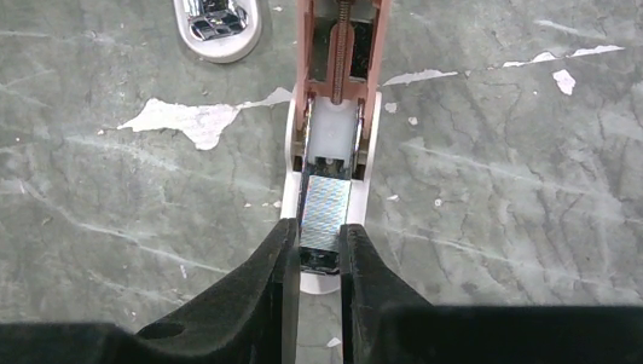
**How far from the silvery staple strip seen at x=325, y=201 is the spot at x=469, y=246?**
5.5 centimeters

**depth from camera for the spot at x=525, y=152**
17.5 centimeters

